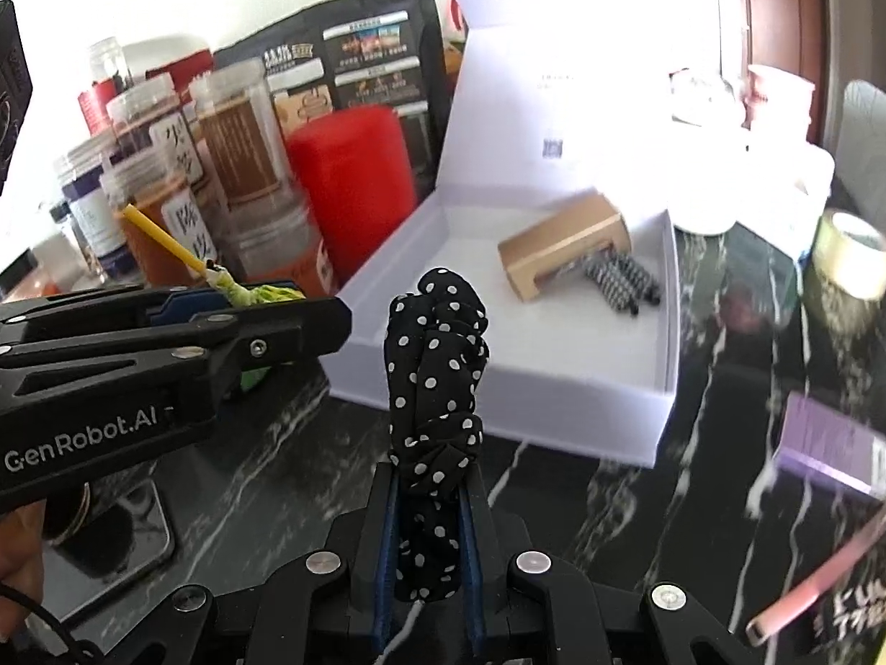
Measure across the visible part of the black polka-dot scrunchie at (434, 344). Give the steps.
True size ≈ 2.4 cm
Opposite edges: (390, 434), (482, 434)
Apparent size = 482 − 390 = 92 px
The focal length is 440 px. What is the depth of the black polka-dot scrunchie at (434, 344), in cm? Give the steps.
Distance from the camera = focal length × true size ÷ apparent size = 440 × 2.4 ÷ 92 = 11.5 cm
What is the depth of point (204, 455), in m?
0.292
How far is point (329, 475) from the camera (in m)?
0.264
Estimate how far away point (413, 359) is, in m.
0.123
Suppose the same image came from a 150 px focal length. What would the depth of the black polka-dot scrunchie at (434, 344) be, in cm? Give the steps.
Distance from the camera = focal length × true size ÷ apparent size = 150 × 2.4 ÷ 92 = 3.9 cm
